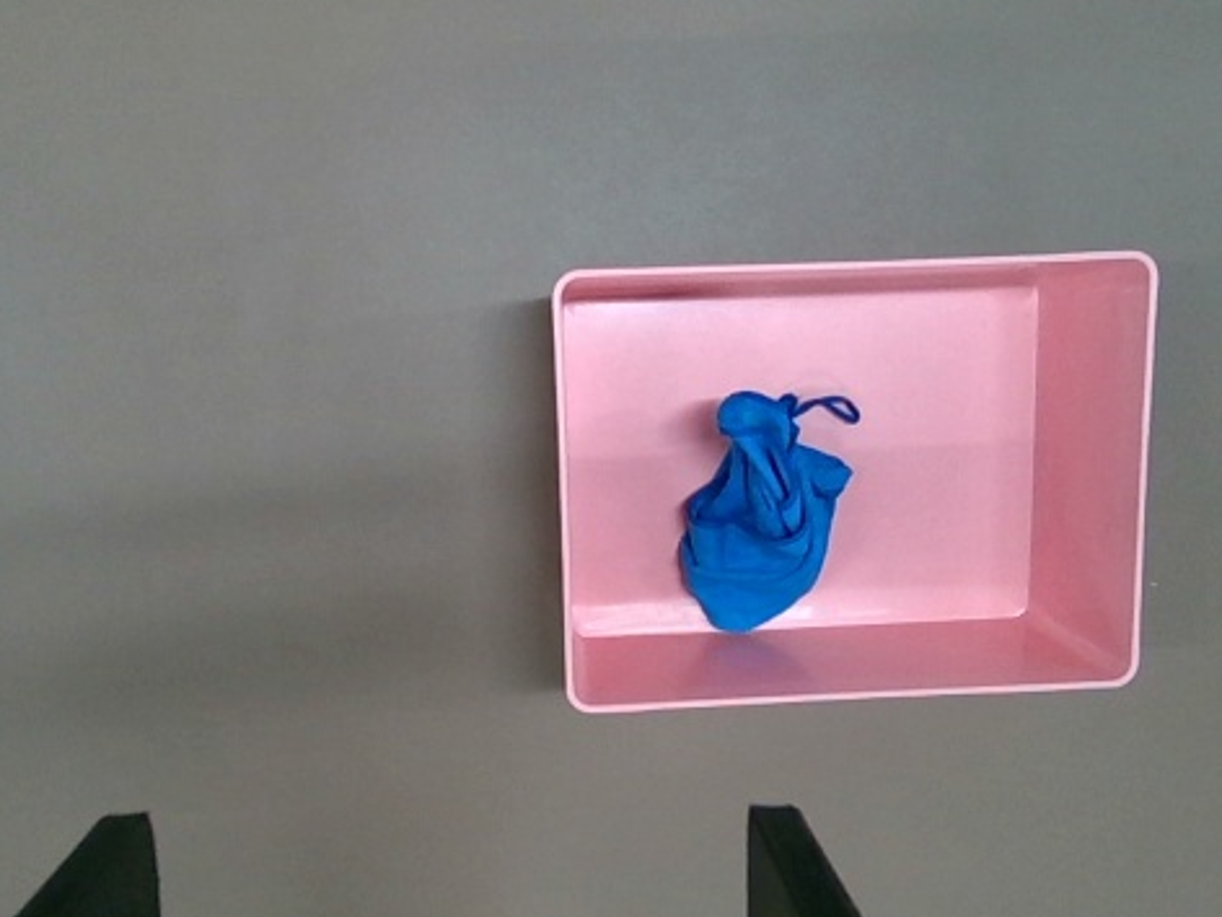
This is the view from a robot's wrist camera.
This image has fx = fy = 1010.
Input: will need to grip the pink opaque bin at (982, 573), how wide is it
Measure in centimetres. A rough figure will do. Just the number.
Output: 33
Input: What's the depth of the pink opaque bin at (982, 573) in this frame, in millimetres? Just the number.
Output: 642
